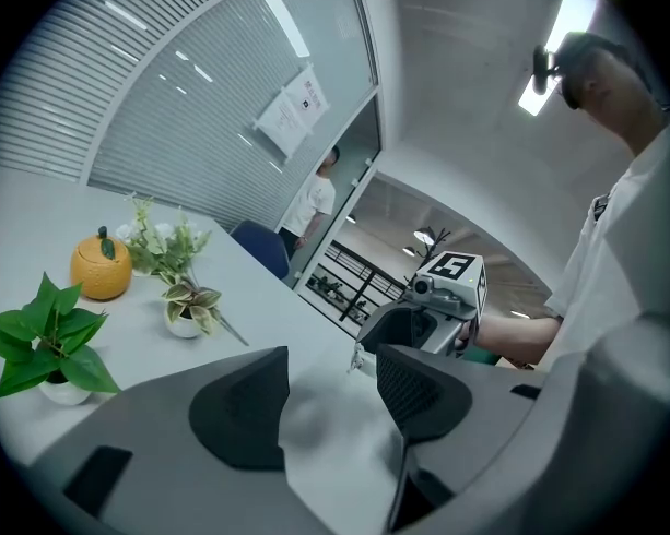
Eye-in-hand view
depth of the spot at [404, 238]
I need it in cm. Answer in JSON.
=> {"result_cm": 335.9}
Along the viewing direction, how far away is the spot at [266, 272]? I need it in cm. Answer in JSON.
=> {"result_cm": 54.4}
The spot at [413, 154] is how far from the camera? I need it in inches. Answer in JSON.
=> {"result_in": 73.7}
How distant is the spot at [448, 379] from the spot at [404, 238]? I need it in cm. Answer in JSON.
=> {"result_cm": 368.0}
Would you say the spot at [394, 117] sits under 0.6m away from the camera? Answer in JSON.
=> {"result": false}
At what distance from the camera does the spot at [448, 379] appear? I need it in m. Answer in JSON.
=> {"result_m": 0.044}
